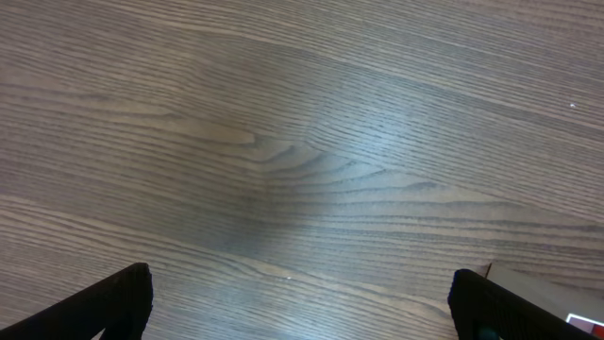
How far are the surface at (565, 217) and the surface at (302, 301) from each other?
287 millimeters
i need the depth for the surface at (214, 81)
294 millimeters
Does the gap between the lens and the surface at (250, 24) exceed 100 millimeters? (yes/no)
Yes
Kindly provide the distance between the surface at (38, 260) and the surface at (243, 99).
263 millimeters
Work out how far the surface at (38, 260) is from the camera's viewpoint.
306 millimeters
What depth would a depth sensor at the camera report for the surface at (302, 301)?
317 millimeters
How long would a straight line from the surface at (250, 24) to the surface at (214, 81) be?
64 millimeters
